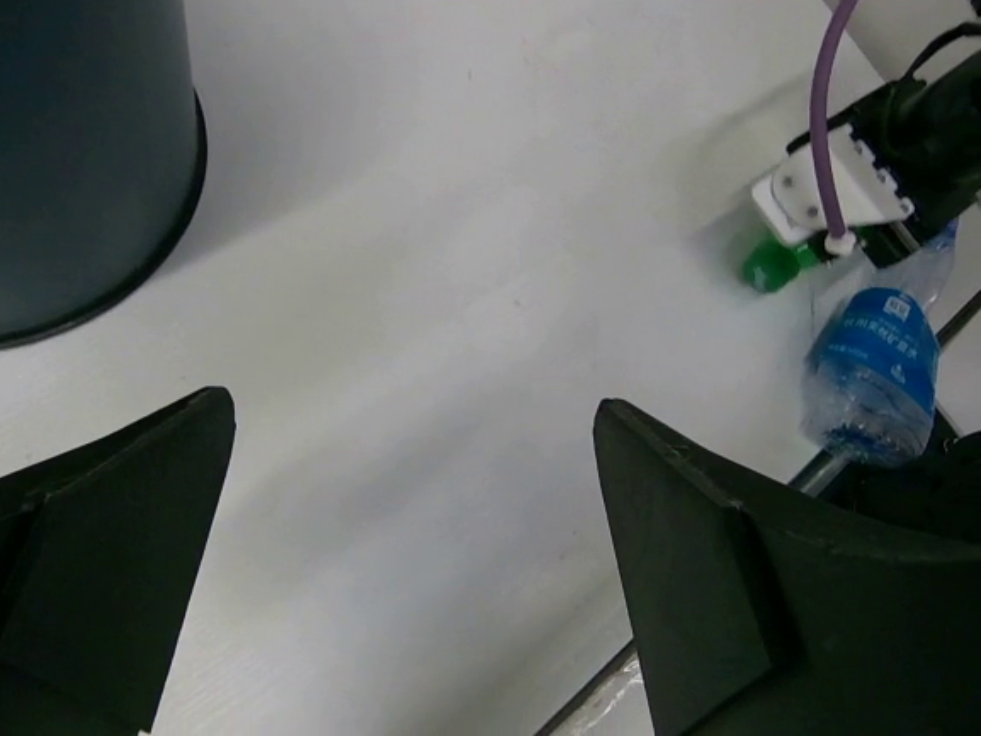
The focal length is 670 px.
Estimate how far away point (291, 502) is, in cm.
34.2
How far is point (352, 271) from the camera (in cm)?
38.6
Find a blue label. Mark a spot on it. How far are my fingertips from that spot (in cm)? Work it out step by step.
Where the fingertips would meet: at (409, 409), depth ≈ 14.9 cm
Blue label: at (884, 335), depth ≈ 42.8 cm
Ahead = object depth − fingertip depth = 42.8 − 14.9 = 27.9 cm
Right of the fingertips ≈ 29.6 cm
Down from the fingertips ≈ -1.6 cm
Distance = √(ahead² + right² + down²) = √(27.9² + 29.6² + (-1.6)²) = 40.7 cm
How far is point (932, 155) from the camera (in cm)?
35.1
